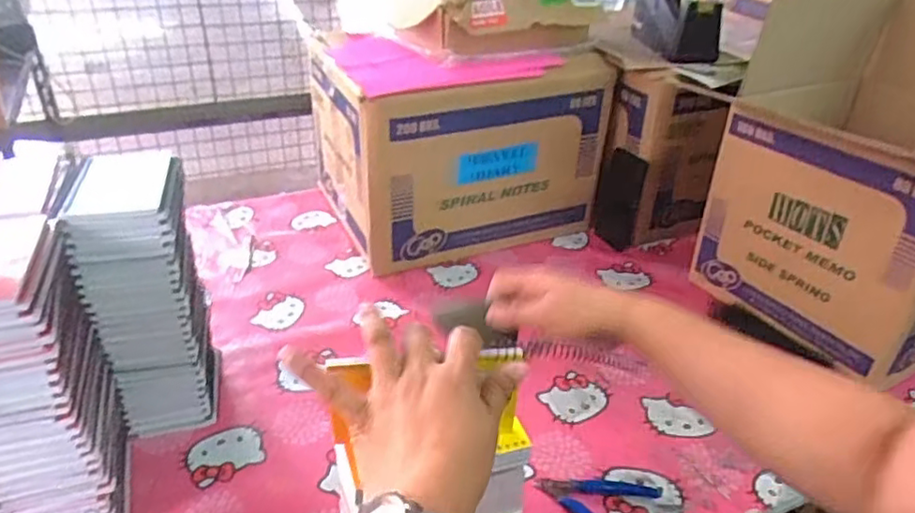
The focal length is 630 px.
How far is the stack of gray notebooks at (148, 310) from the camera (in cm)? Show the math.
Edge pixels: (110, 154), (162, 433)
Physical span ~ 30.7 cm
Span in pixels = sqrt((162 - 110)**2 + (433 - 154)**2) = 284 px
Depth = focal length * physical span / span in pixels = 630 * 30.7 / 284 = 68.1 cm
